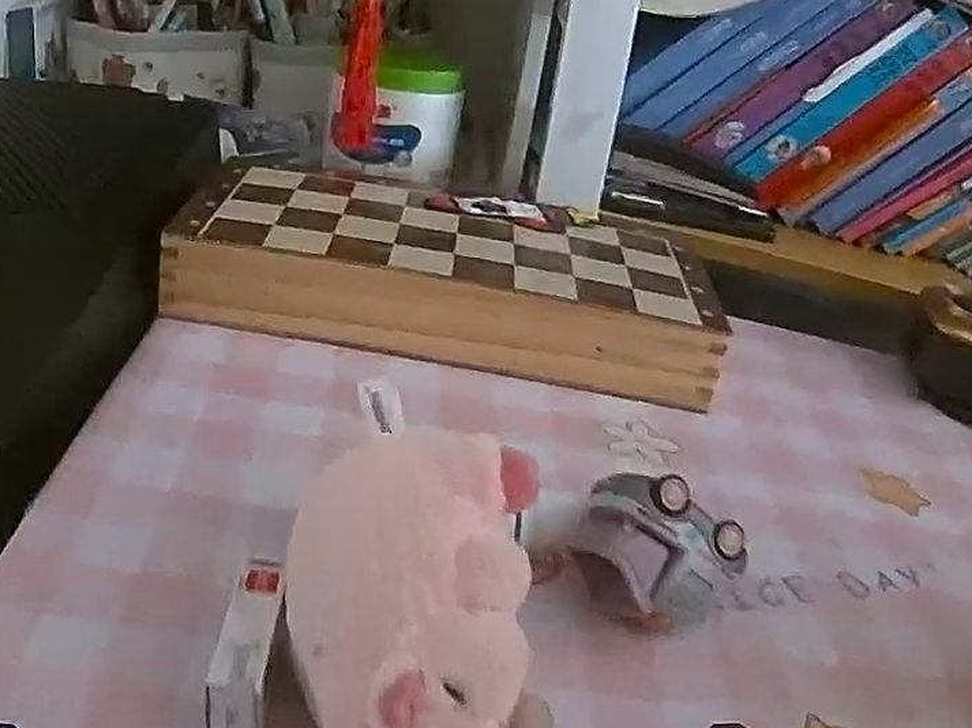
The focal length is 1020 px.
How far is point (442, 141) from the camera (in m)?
0.654
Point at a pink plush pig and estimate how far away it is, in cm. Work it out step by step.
Pixel: (411, 635)
Edge pixels: (285, 606), (518, 615)
Size in the image = sqrt((518 - 285)^2 + (615 - 606)^2) = 233 px
True size: about 6.5 cm
Depth = focal length * true size / size in the image = 1020 * 6.5 / 233 = 28.5 cm
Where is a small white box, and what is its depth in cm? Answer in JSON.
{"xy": [247, 663], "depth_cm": 27.9}
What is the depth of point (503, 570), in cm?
28.0
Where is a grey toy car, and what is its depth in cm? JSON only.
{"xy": [656, 560], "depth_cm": 33.5}
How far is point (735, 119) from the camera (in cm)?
62.6
